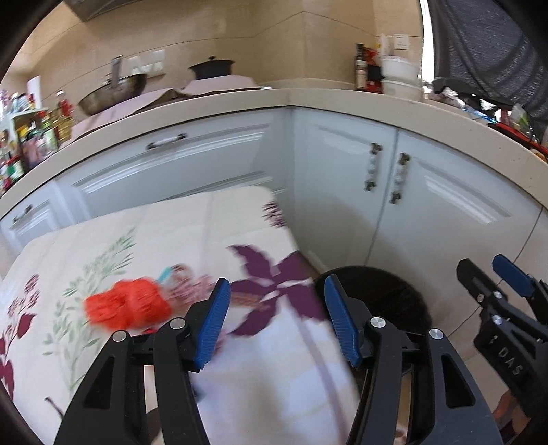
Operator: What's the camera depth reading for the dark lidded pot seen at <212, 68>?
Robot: 0.628 m
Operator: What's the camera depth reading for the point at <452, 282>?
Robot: 0.329 m
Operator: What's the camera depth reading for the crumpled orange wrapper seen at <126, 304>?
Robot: 0.142 m
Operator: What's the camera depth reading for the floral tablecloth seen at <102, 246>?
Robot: 0.259 m
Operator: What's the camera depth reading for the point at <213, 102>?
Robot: 0.492 m
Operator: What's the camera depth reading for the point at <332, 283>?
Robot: 0.108 m
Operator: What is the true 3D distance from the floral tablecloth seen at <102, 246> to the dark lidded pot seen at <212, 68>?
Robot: 0.766 m
